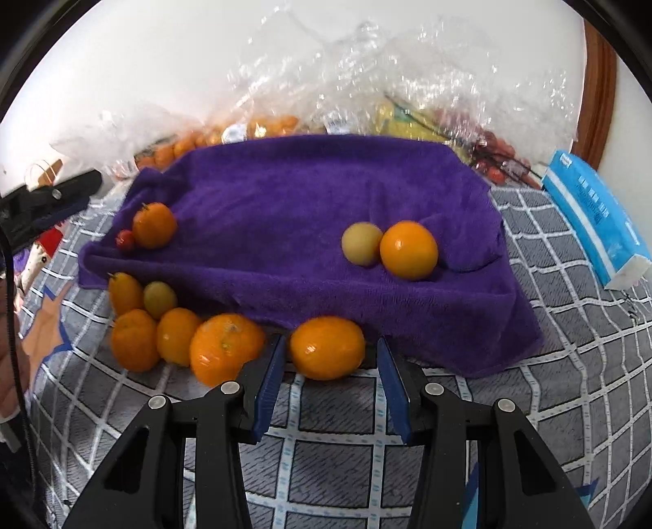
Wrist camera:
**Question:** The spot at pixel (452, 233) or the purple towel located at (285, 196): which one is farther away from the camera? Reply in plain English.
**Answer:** the purple towel located at (285, 196)

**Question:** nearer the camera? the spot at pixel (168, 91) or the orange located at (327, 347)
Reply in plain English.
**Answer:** The orange located at (327, 347), I think.

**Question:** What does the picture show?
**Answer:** A black gripper faces oranges and other small fruits on and around a purple cloth, with clear plastic bags of fruit behind it.

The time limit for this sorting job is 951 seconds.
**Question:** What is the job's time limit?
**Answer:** The time limit is 951 seconds.

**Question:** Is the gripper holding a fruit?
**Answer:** No, it isn't.

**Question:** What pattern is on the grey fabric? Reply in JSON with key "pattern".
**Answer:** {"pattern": "white grid lines"}

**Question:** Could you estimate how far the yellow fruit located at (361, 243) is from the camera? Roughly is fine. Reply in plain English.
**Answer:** 150 mm, roughly.

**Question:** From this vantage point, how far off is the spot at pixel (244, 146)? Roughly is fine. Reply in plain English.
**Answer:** The spot at pixel (244, 146) sits about 261 mm away.

